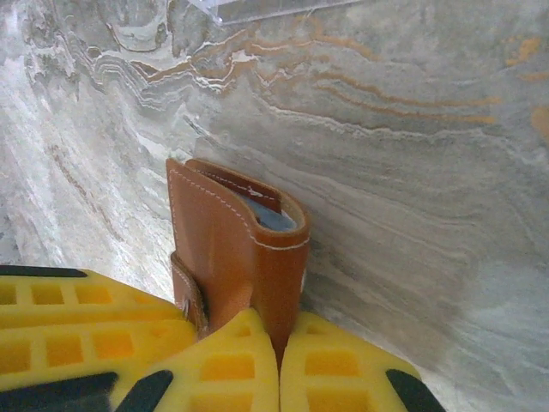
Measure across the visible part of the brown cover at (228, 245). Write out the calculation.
Actual size ≈ 5.3 cm
Edge pixels: (199, 331), (252, 180)
Size in pixels = √((252 − 199)² + (331 − 180)²) = 160 px
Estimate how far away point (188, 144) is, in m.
0.13
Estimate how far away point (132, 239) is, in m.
0.20
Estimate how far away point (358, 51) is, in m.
0.08
